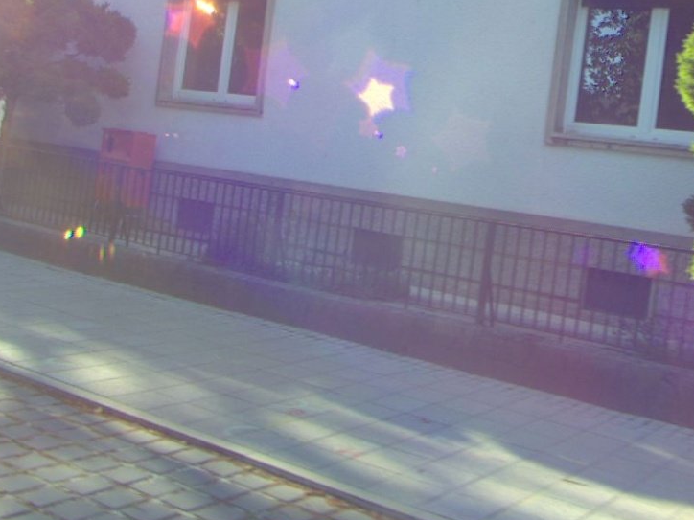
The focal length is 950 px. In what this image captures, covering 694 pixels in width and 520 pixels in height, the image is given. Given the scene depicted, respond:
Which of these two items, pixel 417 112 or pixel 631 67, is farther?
pixel 631 67

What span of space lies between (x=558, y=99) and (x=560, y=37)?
0.61 m

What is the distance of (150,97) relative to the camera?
1367 centimetres

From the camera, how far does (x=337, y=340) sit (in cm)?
759

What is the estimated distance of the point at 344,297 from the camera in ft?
29.0

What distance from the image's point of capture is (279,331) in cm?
775

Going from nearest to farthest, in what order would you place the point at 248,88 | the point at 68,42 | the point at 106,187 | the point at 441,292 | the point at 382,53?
the point at 441,292
the point at 382,53
the point at 68,42
the point at 106,187
the point at 248,88

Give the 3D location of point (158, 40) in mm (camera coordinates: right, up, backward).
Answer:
(-2606, 2984, -13588)

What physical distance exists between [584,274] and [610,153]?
1214mm

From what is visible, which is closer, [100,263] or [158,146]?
[100,263]

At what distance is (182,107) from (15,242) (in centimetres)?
360

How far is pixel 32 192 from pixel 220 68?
3.39 m

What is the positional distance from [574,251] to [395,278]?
6.11 ft

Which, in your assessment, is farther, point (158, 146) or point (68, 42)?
point (158, 146)

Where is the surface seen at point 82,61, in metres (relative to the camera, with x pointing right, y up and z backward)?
(-3.89, 2.86, -14.56)

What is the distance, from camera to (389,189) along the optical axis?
1106 centimetres

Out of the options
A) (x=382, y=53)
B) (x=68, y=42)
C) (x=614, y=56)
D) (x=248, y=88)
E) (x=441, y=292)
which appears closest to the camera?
(x=441, y=292)

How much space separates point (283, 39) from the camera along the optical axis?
1210cm

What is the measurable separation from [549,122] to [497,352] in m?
3.74

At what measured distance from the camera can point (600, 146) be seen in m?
9.37

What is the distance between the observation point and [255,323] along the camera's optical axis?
7.96m

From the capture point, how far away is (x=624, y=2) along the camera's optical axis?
9.37 metres

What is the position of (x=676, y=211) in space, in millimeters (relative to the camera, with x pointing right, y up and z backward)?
(3218, 447, -8923)
